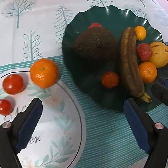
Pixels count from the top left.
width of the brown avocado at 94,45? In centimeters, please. I'd say 7 cm.
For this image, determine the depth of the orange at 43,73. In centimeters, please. Somewhere near 17 cm.
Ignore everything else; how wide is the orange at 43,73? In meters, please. Looks like 0.04 m.
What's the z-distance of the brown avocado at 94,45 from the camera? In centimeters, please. Roughly 18 cm.
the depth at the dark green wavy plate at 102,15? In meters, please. 0.26 m.
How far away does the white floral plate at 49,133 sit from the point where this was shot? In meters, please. Estimated at 0.17 m.
